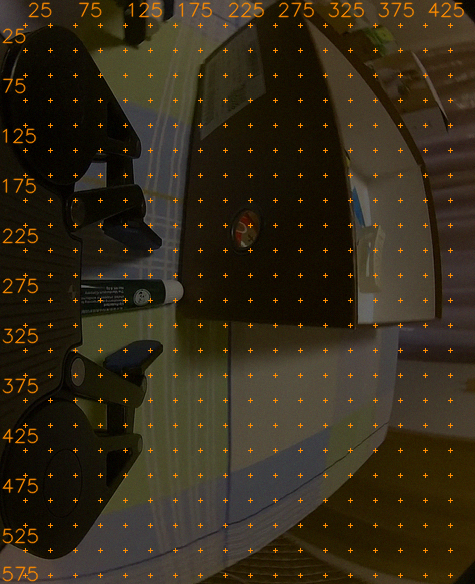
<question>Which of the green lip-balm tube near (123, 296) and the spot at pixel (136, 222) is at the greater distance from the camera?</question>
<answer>The green lip-balm tube near (123, 296).</answer>
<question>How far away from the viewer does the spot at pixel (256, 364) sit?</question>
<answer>220 millimeters.</answer>
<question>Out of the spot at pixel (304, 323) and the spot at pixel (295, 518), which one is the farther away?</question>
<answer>The spot at pixel (295, 518).</answer>
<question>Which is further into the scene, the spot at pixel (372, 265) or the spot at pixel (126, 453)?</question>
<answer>The spot at pixel (372, 265).</answer>
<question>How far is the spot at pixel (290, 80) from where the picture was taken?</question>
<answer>107 millimeters.</answer>
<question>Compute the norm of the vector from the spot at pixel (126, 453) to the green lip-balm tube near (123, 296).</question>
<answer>70 millimeters.</answer>
